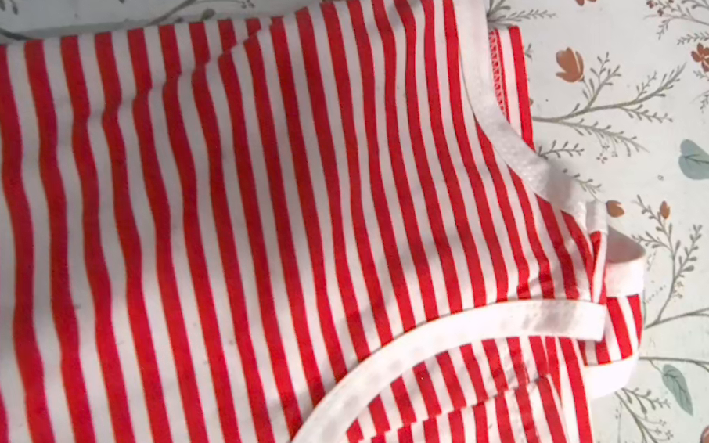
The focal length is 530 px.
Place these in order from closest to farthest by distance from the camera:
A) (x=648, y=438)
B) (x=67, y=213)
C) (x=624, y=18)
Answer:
(x=67, y=213) → (x=648, y=438) → (x=624, y=18)

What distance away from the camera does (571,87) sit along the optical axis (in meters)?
0.223

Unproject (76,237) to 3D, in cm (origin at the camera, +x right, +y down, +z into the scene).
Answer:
(-8.2, 0.4, 18.2)

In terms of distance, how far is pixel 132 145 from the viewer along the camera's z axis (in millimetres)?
186

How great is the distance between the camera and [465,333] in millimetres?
193

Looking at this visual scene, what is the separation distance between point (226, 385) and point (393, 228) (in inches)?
2.85

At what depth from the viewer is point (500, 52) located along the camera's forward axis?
206mm

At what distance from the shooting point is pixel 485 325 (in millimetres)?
193

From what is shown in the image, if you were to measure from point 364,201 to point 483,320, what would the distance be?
0.197ft

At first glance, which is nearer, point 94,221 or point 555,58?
point 94,221

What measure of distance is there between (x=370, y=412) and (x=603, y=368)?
90 mm

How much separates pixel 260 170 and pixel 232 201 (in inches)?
0.52

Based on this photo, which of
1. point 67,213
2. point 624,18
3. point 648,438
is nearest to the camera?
point 67,213

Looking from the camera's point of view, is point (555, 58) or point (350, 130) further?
point (555, 58)

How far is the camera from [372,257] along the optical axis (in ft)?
0.629

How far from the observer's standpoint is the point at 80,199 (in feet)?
0.601

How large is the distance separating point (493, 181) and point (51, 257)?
0.146 meters

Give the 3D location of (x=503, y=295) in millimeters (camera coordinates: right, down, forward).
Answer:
(57, 26, 193)

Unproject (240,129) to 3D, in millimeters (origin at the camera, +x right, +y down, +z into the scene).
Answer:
(-36, -29, 187)

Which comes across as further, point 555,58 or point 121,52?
point 555,58

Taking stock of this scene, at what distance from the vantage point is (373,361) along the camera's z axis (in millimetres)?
188

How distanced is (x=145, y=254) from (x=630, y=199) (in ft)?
0.634

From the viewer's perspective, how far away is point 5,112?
18.2 centimetres
